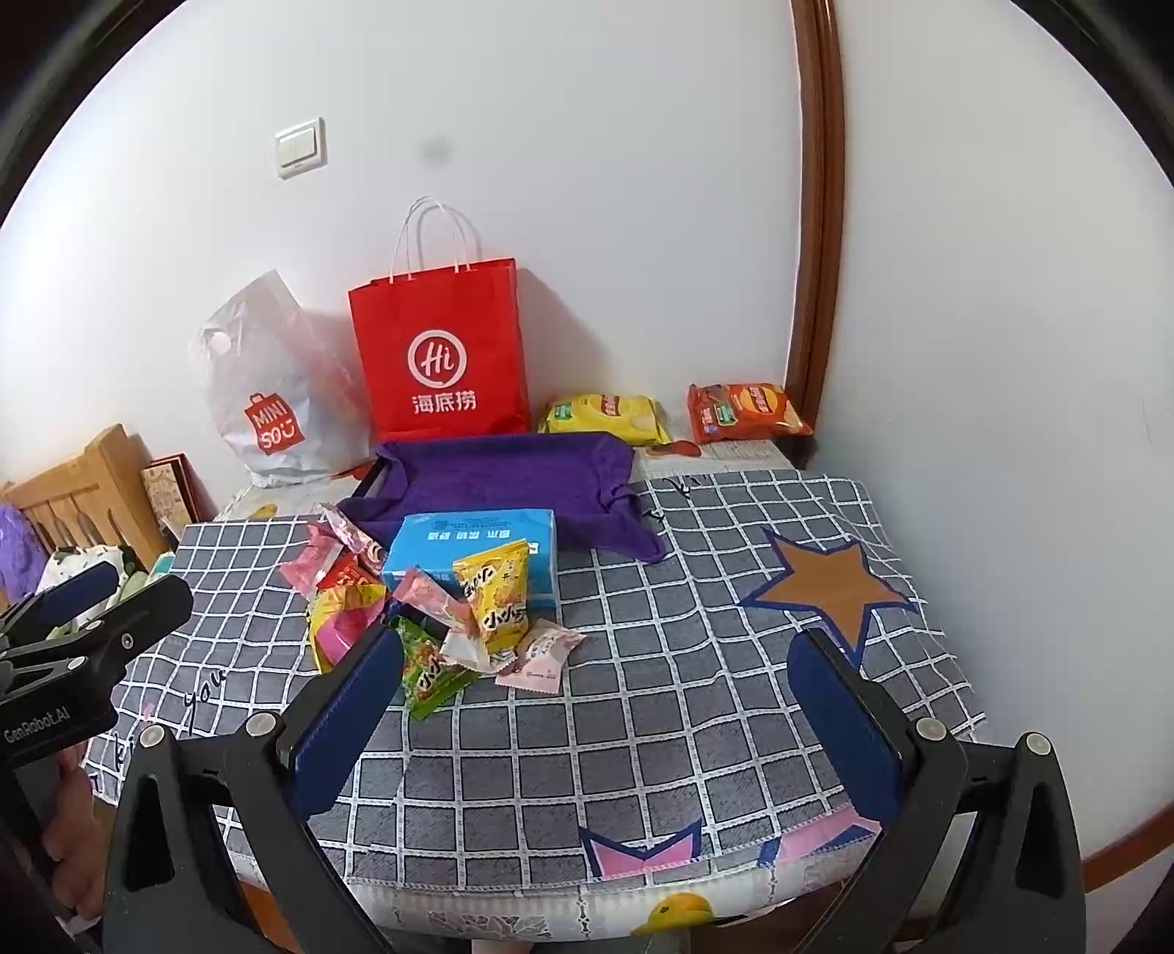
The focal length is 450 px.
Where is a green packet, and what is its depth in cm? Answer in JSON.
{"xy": [430, 684], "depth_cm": 30.7}
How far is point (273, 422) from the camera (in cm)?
54.2
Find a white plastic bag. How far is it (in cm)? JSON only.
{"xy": [279, 392], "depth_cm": 51.0}
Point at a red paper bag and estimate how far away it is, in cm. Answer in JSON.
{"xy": [438, 336], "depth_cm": 55.1}
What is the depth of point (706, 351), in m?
0.712
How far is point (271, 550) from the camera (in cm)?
45.9
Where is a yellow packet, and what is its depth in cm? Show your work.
Position in the image: (491, 577)
Opposite edges: (488, 550), (518, 641)
Apparent size = sqrt((518 - 488)^2 + (641 - 550)^2) = 96 px
True size: about 7.8 cm
Depth = focal length * true size / apparent size = 450 * 7.8 / 96 = 36.6 cm
